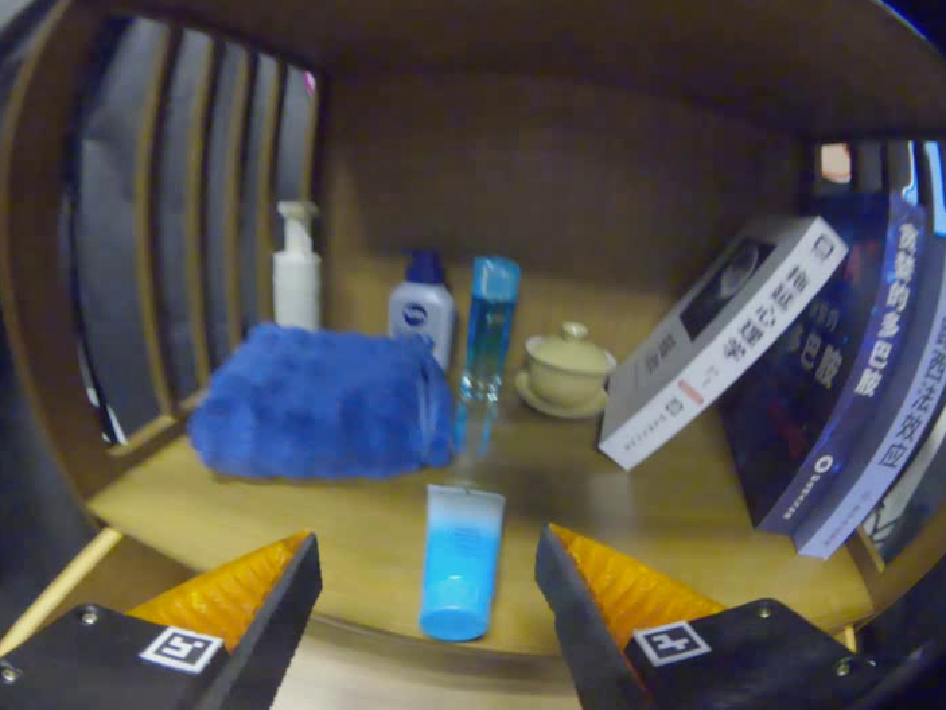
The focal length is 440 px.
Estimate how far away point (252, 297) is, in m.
0.37
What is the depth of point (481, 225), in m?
0.41
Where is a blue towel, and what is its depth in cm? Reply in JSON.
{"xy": [330, 403], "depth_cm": 25.6}
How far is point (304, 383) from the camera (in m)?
0.27
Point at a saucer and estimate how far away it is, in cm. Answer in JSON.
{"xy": [592, 406], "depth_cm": 35.7}
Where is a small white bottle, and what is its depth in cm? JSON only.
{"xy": [419, 305], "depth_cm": 38.8}
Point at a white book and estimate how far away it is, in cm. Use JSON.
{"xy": [736, 311], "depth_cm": 23.8}
